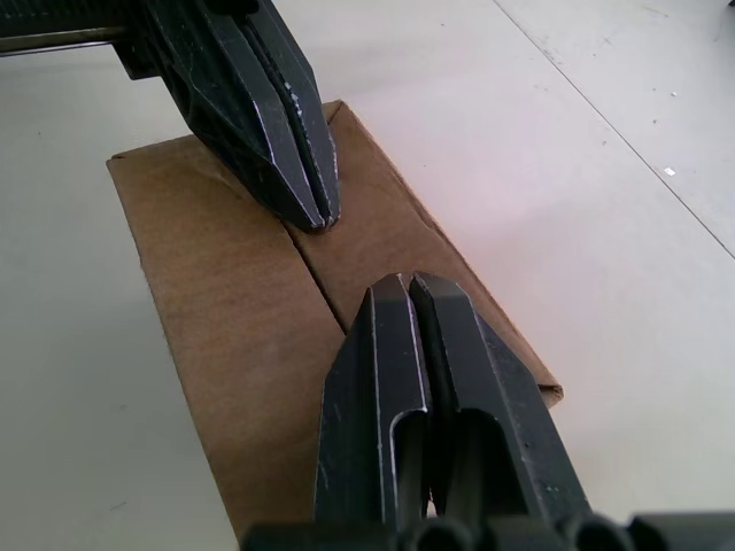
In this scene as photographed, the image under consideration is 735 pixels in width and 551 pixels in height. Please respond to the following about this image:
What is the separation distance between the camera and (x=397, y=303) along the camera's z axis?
0.087 m

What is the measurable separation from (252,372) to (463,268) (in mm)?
56

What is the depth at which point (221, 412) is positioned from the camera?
88 millimetres

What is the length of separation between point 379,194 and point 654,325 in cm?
13.6

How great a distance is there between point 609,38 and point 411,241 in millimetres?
285

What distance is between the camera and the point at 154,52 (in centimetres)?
11.3

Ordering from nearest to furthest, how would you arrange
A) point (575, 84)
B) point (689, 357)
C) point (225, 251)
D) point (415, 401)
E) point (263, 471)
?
point (415, 401) → point (263, 471) → point (225, 251) → point (689, 357) → point (575, 84)

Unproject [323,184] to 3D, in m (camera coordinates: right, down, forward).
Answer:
(-0.010, -0.021, 0.108)

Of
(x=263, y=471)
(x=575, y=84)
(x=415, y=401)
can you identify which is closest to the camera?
(x=415, y=401)

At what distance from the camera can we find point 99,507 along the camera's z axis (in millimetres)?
122

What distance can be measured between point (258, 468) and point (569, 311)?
140mm

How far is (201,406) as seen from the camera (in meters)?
0.088

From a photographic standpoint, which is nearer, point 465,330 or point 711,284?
point 465,330

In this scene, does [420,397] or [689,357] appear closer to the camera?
[420,397]

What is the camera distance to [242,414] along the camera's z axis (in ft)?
0.290

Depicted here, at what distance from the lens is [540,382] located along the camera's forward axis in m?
0.083

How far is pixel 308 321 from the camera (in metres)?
0.102

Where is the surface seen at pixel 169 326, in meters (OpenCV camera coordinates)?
(-0.043, 0.012, 0.098)

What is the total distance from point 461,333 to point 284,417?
0.040m

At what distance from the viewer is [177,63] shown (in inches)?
4.04

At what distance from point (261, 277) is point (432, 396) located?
0.057 m

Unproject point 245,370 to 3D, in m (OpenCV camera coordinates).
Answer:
(-0.025, 0.021, 0.094)

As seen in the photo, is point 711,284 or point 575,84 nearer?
point 711,284
